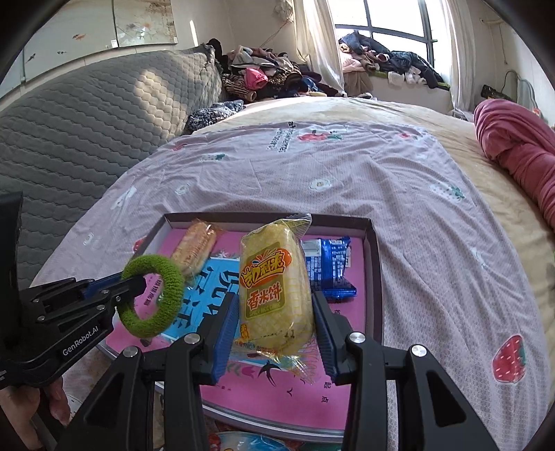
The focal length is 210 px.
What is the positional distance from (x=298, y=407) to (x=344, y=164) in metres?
0.376

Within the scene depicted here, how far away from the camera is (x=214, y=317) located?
8.8 cm

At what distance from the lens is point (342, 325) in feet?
0.270

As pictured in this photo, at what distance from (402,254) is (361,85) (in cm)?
241.3

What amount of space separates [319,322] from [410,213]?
0.254 metres

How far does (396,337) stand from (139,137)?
1022 mm

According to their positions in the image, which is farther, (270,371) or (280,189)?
(280,189)

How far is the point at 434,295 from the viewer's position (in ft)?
0.556

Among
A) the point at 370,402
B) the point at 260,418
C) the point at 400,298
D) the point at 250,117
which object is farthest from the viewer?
the point at 250,117

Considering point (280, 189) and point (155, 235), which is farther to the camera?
point (280, 189)

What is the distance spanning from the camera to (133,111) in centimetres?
62.9

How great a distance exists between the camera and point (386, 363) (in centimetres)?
6.2

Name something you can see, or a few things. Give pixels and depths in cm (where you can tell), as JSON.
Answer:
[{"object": "orange cracker pack", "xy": [195, 246], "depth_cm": 24.8}, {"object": "blue snack pack", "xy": [329, 265], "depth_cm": 20.0}, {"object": "fuzzy green ring", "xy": [152, 295]}, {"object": "yellow rice-cake packet", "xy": [273, 284], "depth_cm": 10.8}, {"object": "shallow box", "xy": [376, 264], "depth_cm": 19.2}]

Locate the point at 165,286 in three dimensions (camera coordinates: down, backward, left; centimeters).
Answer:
(3.3, -14.5, 8.4)

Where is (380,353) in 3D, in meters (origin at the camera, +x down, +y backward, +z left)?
(0.039, -0.062, -0.037)

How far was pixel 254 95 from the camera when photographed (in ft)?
4.213

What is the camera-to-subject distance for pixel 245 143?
0.525m

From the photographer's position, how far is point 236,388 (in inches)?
6.01
